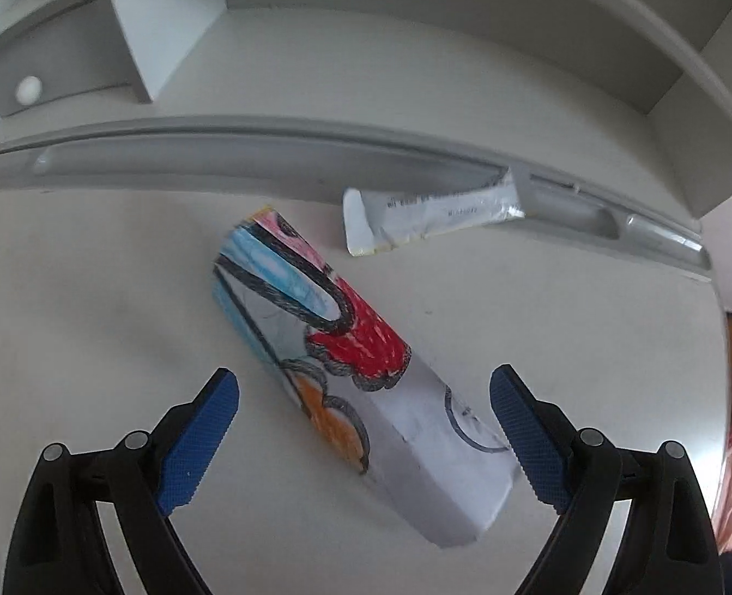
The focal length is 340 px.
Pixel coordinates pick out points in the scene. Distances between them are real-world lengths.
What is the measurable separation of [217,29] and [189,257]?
0.21 meters

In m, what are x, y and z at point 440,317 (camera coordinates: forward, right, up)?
(0.146, 0.033, -0.009)

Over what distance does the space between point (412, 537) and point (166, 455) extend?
0.11 metres

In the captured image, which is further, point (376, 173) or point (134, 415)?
point (376, 173)

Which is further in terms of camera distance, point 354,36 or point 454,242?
point 354,36

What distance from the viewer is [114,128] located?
0.15m

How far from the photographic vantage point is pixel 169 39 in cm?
15.0

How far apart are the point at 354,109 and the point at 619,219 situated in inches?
7.72

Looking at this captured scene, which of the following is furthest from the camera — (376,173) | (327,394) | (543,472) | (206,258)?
(376,173)

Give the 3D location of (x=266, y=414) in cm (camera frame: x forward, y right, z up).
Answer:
(12.5, -4.0, -4.7)

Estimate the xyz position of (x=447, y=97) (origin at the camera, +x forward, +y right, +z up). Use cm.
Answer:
(18.9, 5.5, 13.2)

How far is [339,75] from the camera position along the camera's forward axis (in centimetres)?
18.4

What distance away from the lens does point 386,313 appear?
143 mm

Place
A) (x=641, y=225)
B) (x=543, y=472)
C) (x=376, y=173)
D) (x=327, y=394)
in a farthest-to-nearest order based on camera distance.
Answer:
(x=641, y=225) → (x=376, y=173) → (x=327, y=394) → (x=543, y=472)

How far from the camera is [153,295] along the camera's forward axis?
0.13 m

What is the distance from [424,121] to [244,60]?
0.444ft

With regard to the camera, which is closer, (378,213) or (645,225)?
(378,213)

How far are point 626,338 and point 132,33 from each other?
34.6cm

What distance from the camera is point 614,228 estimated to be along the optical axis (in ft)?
0.59

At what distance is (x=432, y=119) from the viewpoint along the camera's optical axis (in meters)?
0.18

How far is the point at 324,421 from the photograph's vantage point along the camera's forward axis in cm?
11.0

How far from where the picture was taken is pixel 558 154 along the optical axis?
19.0cm

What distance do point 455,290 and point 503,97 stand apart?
16.3cm
